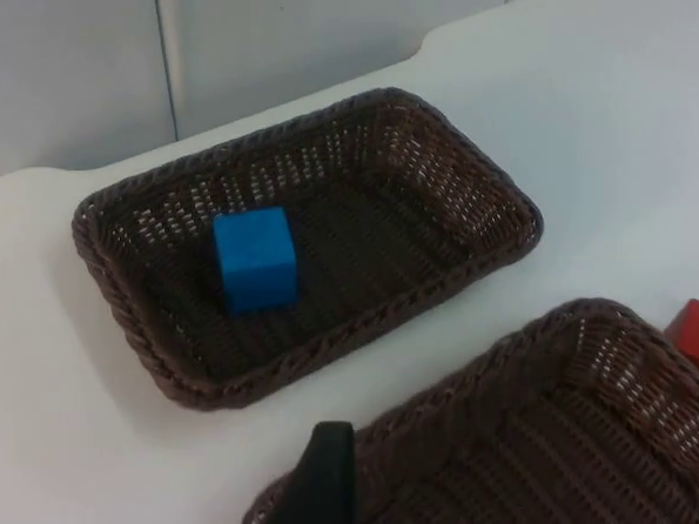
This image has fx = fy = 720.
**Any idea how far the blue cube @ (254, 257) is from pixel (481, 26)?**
About 46.1 cm.

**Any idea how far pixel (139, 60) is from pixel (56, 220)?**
About 14.4 cm.

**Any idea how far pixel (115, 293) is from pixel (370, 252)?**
About 19.5 cm.

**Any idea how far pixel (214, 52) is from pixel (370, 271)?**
About 24.4 cm.

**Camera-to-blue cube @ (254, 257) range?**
About 47.1 cm.

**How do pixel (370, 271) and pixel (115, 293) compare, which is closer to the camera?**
Pixel (115, 293).

